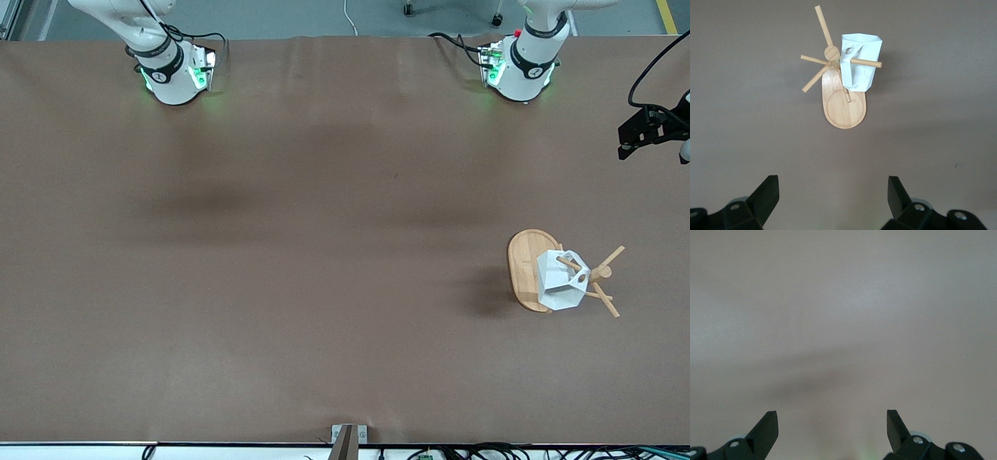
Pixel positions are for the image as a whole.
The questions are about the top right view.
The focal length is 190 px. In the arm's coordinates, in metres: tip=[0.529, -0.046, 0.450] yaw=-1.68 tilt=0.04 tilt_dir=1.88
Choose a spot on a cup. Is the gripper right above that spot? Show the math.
Cup: at (863, 48)
Spot straight below the gripper: (847, 121)
Offset right in the picture ≈ 0.040 m
Offset up in the picture ≈ 0.167 m
Picture right, in the arm's axes = (cos(yaw), sin(yaw)) = (cos(-1.68), sin(-1.68)) = (-0.109, -0.994)
Picture up, in the arm's axes = (-sin(yaw), cos(yaw)) = (0.994, -0.109)
Move = offset right × picture right + offset up × picture up = 0.040 × (-0.109, -0.994) + 0.167 × (0.994, -0.109) = (0.162, -0.058) m
New position = tip + move = (0.529, -0.046) + (0.162, -0.058) = (0.691, -0.104) m
Length of the move = √(0.162² + (-0.058)²) = 0.172 m
Lined up (within 0.02 m)? 0.172 ≥ 0.02, so no
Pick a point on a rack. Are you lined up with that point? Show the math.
Rack: at (843, 107)
Spot straight below the gripper: (847, 121)
Offset right in the picture ≈ -0.012 m
Offset up in the picture ≈ 0.044 m
Picture right, in the arm's axes = (cos(yaw), sin(yaw)) = (cos(-1.68), sin(-1.68)) = (-0.109, -0.994)
Picture up, in the arm's axes = (-sin(yaw), cos(yaw)) = (0.994, -0.109)
Move = offset right × picture right + offset up × picture up = -0.012 × (-0.109, -0.994) + 0.044 × (0.994, -0.109) = (0.045, 0.007) m
New position = tip + move = (0.529, -0.046) + (0.045, 0.007) = (0.574, -0.039) m
Length of the move = √(0.045² + 0.007²) = 0.046 m
Lined up (within 0.02 m)? 0.046 ≥ 0.02, so no
